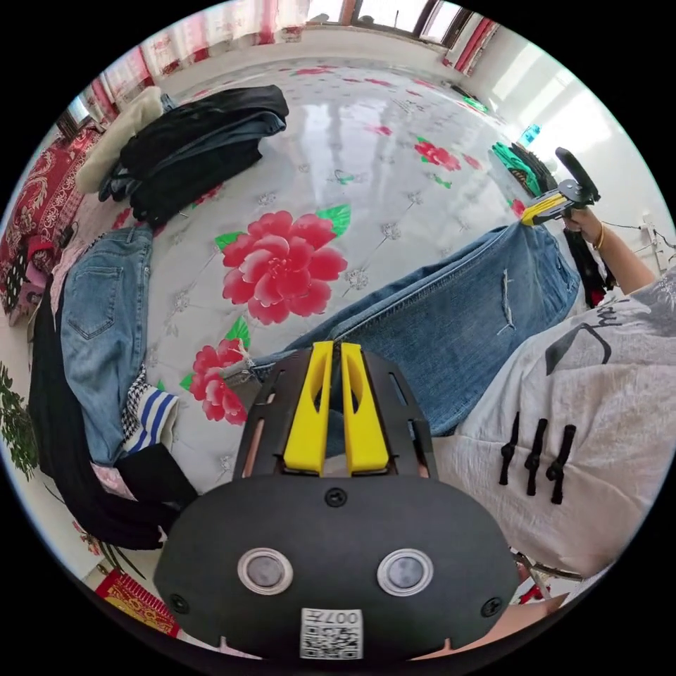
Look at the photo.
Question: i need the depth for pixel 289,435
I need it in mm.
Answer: Roughly 69 mm

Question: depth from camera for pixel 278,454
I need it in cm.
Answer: Roughly 6.2 cm

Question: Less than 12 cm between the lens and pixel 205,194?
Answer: No

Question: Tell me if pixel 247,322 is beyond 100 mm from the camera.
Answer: Yes

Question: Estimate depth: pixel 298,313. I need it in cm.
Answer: Roughly 27.4 cm

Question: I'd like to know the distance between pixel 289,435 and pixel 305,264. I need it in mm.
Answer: Roughly 263 mm

